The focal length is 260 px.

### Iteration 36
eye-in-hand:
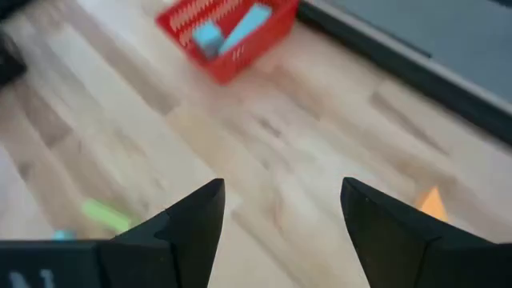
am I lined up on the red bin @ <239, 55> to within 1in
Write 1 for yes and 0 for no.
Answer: 0

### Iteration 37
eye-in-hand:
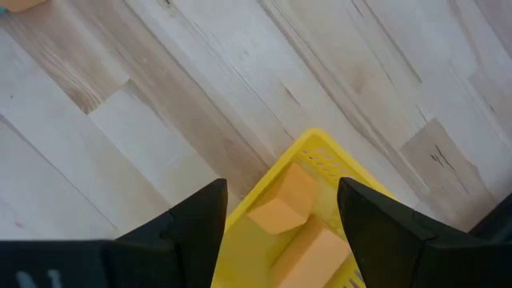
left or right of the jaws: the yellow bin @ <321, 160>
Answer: Right
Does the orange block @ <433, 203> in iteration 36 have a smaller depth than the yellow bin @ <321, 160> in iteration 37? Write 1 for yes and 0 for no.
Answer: 0
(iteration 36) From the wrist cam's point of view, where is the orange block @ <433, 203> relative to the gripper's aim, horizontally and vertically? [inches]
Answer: 6in to the right, 3in down
